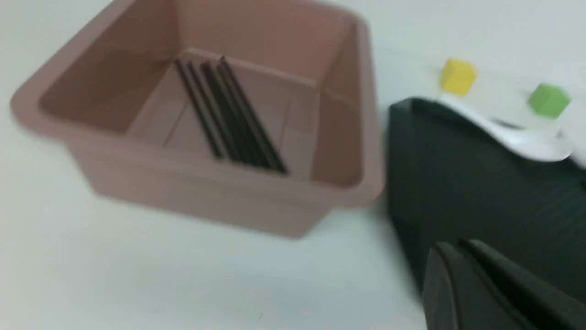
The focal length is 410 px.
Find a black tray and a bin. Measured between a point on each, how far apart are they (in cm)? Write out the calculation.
Black tray: at (480, 192), depth ≈ 42.4 cm
Bin: at (219, 201), depth ≈ 27.4 cm
Difference in the image plane ≈ 24.0 cm
Depth difference = 42.4 − 27.4 = 15.0 cm
Straight-line distance = √(difference in the image plane² + depth difference²) = √(24.0² + 15.0²) = 28.3 cm
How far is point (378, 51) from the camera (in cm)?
61.4
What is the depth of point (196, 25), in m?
0.458
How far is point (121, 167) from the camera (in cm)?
25.4
